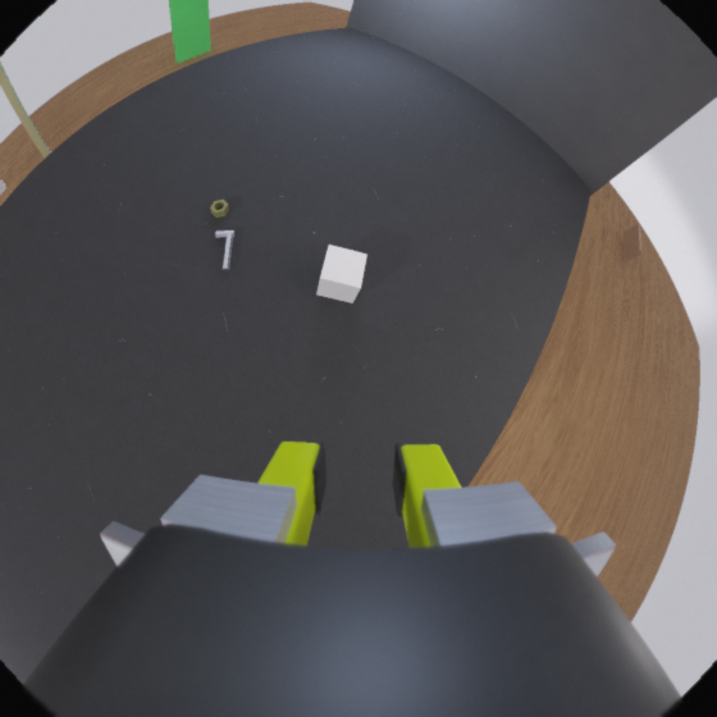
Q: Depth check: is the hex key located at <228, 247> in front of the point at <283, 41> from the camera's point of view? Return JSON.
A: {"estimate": true}
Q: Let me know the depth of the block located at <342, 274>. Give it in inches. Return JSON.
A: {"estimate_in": 8.7}
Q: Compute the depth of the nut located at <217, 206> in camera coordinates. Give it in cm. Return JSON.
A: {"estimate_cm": 23.9}
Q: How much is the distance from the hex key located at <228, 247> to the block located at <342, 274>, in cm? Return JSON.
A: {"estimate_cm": 11.0}
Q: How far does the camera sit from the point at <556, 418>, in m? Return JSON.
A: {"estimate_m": 1.256}
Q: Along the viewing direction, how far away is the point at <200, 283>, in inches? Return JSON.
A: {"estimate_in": 8.9}
